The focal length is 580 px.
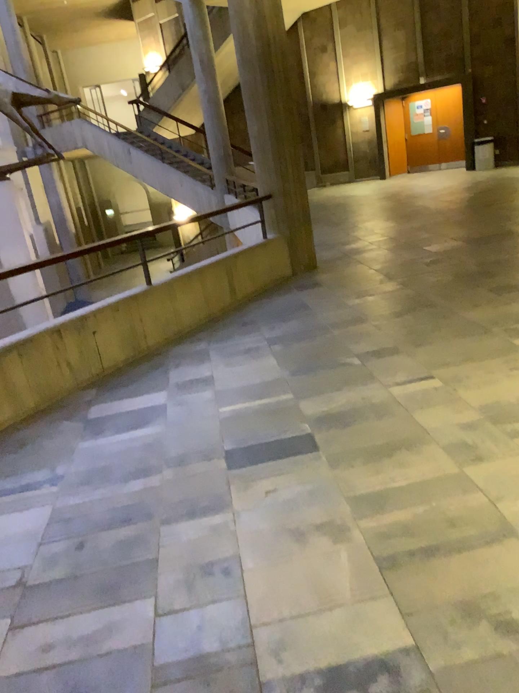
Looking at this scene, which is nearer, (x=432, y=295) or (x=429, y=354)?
(x=429, y=354)

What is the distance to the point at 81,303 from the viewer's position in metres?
4.22

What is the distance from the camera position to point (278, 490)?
2.46 metres

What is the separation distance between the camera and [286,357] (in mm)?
3930

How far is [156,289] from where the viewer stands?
15.4 feet

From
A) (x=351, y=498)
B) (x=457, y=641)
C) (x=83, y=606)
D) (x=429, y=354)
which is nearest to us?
(x=457, y=641)

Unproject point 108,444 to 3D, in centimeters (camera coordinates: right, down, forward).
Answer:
(-82, 57, 314)

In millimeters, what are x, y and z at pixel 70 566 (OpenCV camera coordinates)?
(-716, 863, 2191)

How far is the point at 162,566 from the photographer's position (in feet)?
6.90

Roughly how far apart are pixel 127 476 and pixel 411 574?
4.75 feet

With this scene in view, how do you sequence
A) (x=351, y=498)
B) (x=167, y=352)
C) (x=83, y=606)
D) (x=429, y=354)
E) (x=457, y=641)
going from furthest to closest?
1. (x=167, y=352)
2. (x=429, y=354)
3. (x=351, y=498)
4. (x=83, y=606)
5. (x=457, y=641)

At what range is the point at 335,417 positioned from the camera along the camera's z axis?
3.00m

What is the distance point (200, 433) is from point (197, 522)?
0.81m

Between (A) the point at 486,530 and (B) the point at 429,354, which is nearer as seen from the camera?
(A) the point at 486,530

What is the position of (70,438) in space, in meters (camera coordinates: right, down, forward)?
(-1.08, 0.57, 3.30)

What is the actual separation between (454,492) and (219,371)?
2004mm

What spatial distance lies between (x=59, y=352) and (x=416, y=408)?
2.41m

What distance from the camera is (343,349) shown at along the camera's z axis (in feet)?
12.7

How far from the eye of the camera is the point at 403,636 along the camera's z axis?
5.40ft

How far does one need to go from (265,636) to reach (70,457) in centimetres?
170

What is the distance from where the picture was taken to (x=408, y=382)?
3.24 metres

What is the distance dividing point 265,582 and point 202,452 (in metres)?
1.02

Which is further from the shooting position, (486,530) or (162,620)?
(486,530)
